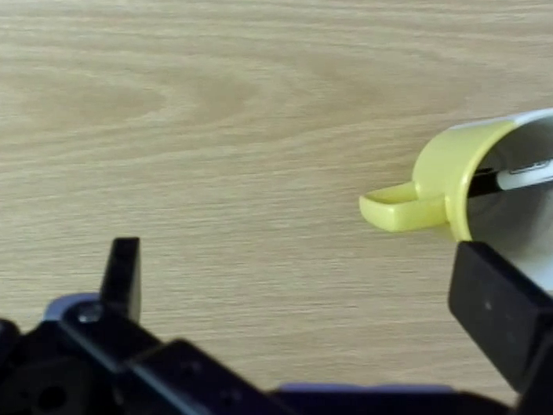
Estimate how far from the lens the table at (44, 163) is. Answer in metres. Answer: The camera is 0.379 m from the table at (44, 163).
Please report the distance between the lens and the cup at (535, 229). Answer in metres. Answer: Somewhere near 0.396 m.
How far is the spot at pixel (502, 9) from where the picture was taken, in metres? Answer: I'd estimate 0.423 m.
